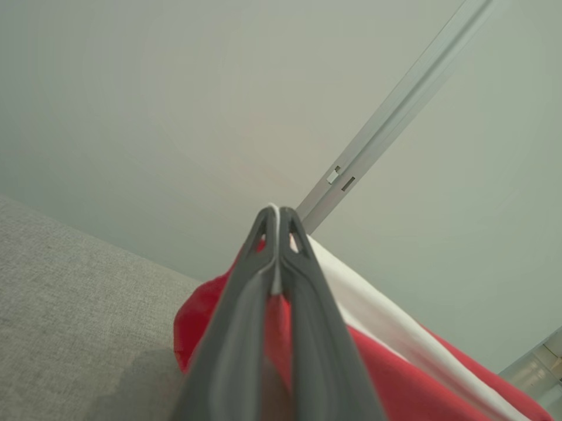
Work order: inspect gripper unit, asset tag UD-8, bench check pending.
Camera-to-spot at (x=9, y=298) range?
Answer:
13.5 centimetres
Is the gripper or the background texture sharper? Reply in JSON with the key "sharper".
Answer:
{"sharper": "background texture"}
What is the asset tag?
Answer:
UD-8
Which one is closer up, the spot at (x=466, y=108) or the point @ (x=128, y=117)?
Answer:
the point @ (x=128, y=117)
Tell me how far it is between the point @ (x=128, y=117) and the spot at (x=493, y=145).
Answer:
58.9 centimetres
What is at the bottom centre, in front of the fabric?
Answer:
It is a grey gripper with two fingers that come together at the tip.
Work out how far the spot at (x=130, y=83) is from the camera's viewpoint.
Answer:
35.1 centimetres
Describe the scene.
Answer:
A grey two-fingered gripper reaches toward a red and white piece of fabric. To the left is a grey, textured surface, and behind it are plain, pale grey-green panels. The view is tilted, with a light metal strip running diagonally between the panels.
